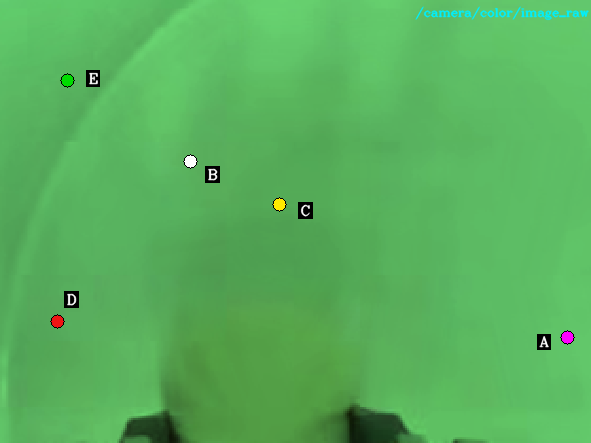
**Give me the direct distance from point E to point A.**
Approximately 19.8 cm.

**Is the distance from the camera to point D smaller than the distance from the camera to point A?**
Yes.

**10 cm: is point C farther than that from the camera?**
Yes.

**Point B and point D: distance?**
About 6.9 cm apart.

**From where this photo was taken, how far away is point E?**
23.2 cm.

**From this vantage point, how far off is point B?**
22.8 cm, roughly.

